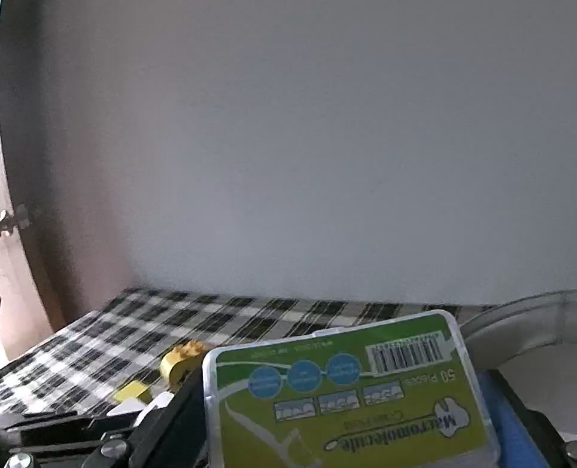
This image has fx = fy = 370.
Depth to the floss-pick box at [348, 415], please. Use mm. Roughly 86 mm
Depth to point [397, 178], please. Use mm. Roughly 387 mm
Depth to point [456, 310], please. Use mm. Roughly 378 mm
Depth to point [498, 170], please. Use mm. Roughly 330 mm
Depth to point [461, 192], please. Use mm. Roughly 356 mm
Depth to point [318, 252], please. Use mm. Roughly 465 mm
